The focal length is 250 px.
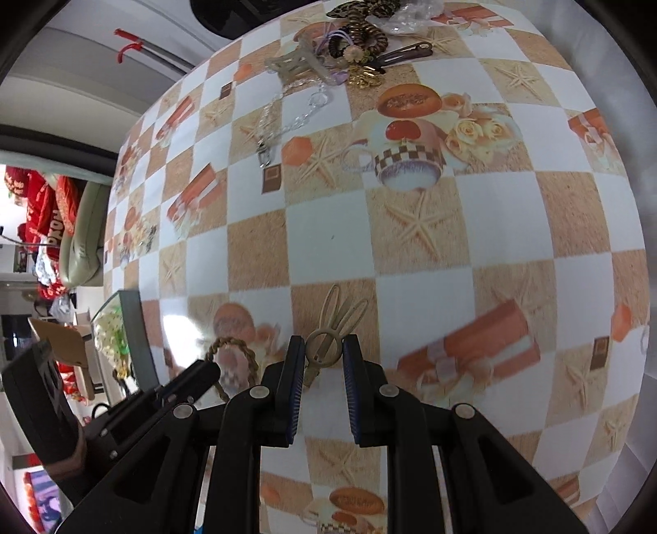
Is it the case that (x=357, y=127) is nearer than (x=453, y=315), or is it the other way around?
(x=453, y=315)

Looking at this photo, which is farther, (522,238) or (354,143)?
(354,143)

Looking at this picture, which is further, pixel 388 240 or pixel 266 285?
pixel 266 285

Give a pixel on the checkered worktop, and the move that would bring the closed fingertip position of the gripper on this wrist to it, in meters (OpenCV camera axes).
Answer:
[452, 229], offset (0.085, -0.070, 0.019)

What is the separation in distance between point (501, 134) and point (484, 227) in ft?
0.260

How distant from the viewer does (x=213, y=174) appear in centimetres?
23.8

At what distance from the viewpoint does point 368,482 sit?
0.536ft

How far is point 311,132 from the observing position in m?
0.191

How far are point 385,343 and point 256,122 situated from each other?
23.9 centimetres

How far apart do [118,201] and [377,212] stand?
1.614 ft

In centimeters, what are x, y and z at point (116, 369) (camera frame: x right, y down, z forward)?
(-38.0, 16.5, 33.0)

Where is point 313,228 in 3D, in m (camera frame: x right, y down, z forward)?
(-0.007, -0.040, 0.189)

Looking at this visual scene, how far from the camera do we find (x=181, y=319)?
0.253 metres

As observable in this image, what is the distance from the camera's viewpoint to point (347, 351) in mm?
104

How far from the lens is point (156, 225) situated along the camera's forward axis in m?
0.284

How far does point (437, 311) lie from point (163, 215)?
1.075 ft

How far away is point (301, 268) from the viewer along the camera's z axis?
0.630 ft

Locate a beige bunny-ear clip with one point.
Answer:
(329, 329)

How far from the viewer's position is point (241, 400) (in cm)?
7.0
